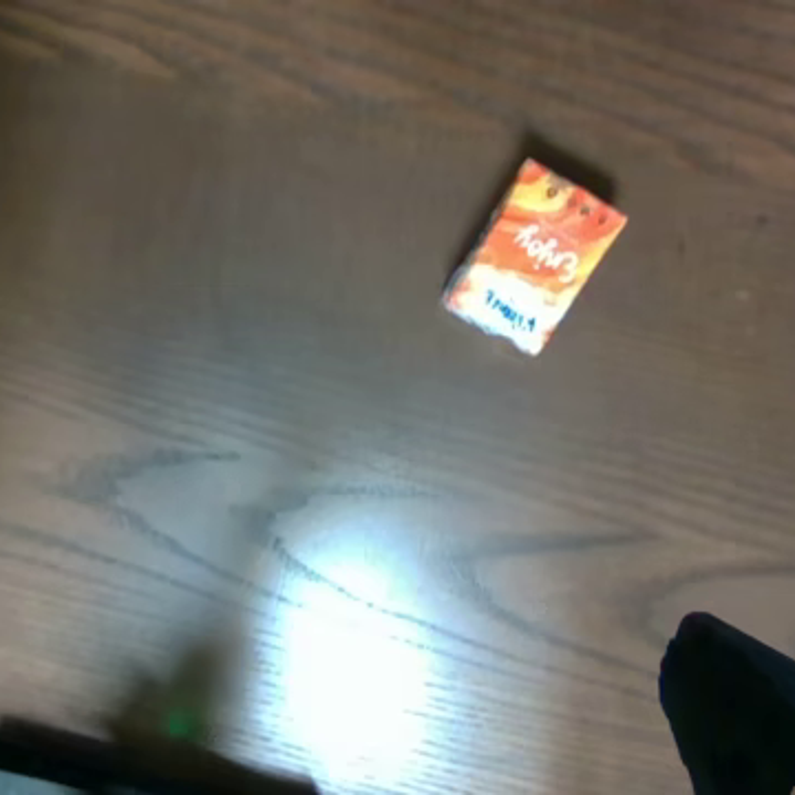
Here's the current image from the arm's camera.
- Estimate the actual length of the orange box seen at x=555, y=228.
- Around 2.9 inches long.
